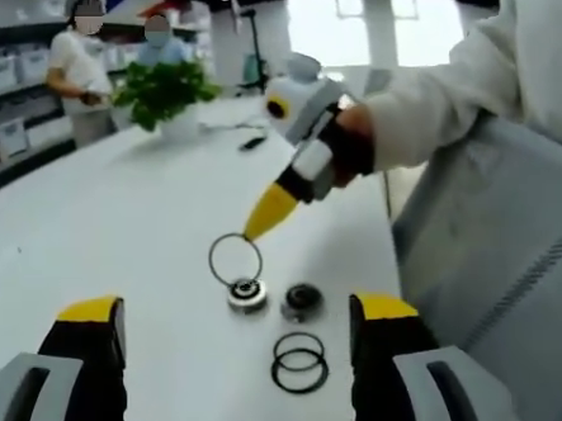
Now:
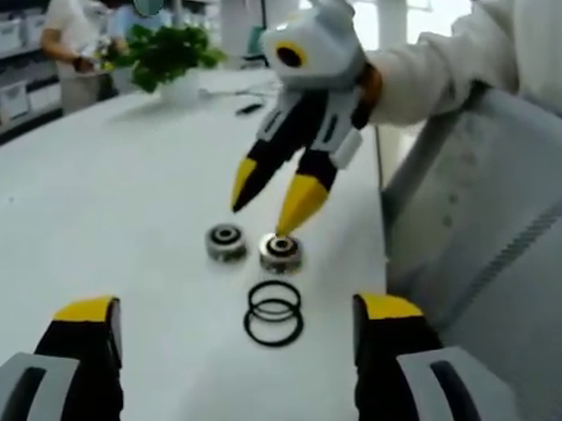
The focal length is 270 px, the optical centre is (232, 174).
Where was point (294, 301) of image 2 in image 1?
[318, 349]
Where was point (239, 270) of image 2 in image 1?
[261, 323]
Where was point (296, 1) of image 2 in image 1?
[285, 24]
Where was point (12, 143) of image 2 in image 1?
[16, 183]
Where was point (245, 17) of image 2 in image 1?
[237, 43]
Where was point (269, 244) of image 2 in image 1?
[289, 294]
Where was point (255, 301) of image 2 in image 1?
[280, 352]
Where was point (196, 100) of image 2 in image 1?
[196, 136]
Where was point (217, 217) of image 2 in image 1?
[233, 268]
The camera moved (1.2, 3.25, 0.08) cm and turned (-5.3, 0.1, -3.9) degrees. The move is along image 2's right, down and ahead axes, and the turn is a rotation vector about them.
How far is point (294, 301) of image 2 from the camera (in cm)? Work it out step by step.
Match in image 1: (318, 349)
Lens distortion: too large to triangulate
Depth by eye ≈ 21.0 cm
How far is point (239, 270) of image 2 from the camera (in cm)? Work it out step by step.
Match in image 1: (261, 323)
Lens distortion: too large to triangulate
Depth by eye ≈ 24.7 cm
